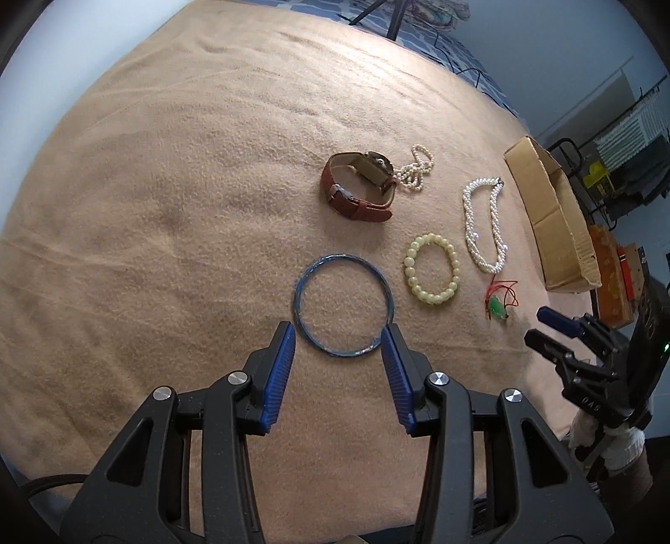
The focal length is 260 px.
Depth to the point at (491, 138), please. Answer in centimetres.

~37.0 cm.

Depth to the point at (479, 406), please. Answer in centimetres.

~6.5 cm.

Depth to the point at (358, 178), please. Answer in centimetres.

~20.7 cm.

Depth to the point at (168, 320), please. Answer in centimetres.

~12.6 cm.

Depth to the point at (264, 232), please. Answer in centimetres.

~16.6 cm.

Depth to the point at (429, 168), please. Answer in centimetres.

~24.9 cm.

